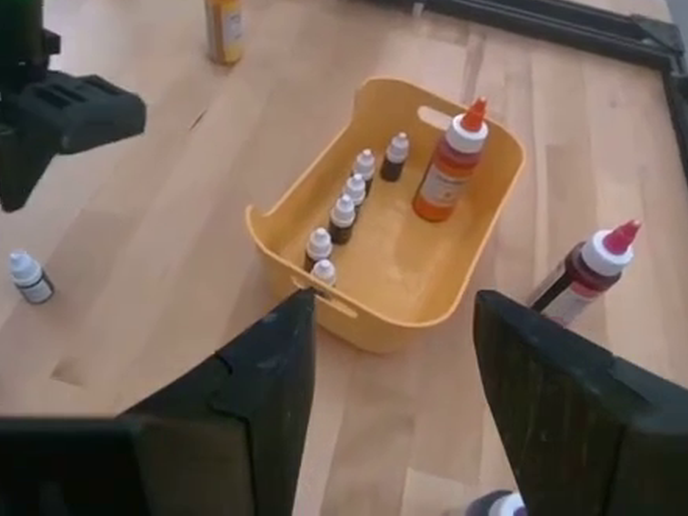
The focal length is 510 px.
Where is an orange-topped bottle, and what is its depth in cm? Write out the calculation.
Position in the image: (454, 159)
Edges: (435, 149), (473, 168)
Size in pixels = sqrt((473 - 435)**2 + (168 - 149)**2) = 42 px
Real size ~ 3.1 cm
Depth = focal length * real size / size in pixels = 510 * 3.1 / 42 = 37.6 cm
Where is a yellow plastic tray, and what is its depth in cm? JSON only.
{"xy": [406, 261], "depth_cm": 40.5}
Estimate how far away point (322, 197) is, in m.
0.42
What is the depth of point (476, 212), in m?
0.42
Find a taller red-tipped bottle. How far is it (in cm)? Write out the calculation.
Position in the image: (585, 275)
Edges: (570, 250), (607, 287)
Size in pixels = sqrt((607 - 570)**2 + (287 - 250)**2) = 52 px
Real size ~ 3.3 cm
Depth = focal length * real size / size in pixels = 510 * 3.3 / 52 = 32.4 cm
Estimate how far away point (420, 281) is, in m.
0.40
